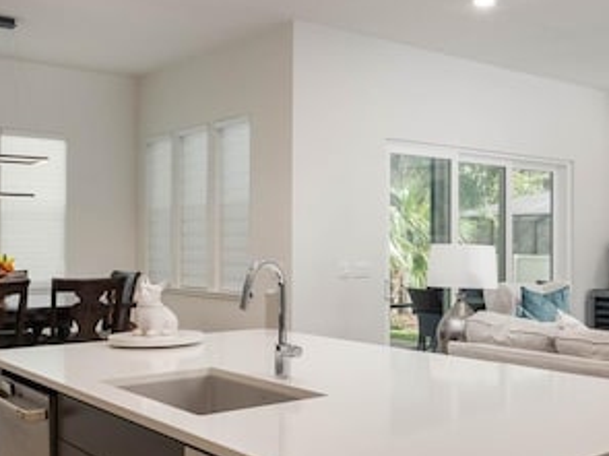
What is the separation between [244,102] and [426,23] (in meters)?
1.46

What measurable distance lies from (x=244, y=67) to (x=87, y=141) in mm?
2032

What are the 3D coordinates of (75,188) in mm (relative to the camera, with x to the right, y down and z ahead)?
(-1973, -338, 7175)

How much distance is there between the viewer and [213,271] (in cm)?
631

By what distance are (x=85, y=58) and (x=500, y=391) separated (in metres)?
5.61

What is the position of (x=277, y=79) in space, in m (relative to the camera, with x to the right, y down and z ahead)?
(-0.17, -1.03, 5.50)

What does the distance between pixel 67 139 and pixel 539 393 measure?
595cm

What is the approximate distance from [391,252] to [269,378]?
3747 mm

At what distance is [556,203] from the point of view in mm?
7259

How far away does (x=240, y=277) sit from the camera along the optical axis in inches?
240

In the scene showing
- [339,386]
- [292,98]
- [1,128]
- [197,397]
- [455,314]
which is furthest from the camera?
[1,128]

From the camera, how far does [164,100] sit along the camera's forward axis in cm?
706

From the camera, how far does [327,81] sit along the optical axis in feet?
18.1

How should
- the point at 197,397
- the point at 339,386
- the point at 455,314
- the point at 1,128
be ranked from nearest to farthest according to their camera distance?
the point at 339,386 → the point at 197,397 → the point at 455,314 → the point at 1,128

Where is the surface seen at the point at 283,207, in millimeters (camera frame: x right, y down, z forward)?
(-126, -138, 5351)

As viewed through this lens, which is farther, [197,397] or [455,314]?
[455,314]

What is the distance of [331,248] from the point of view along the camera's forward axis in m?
5.48

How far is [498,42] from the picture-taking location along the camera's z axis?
573 centimetres

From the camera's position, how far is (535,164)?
7.00m

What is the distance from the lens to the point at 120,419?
2.01 metres

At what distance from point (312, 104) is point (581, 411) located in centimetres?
396

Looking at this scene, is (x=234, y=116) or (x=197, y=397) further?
(x=234, y=116)

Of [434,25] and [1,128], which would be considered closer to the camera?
[434,25]
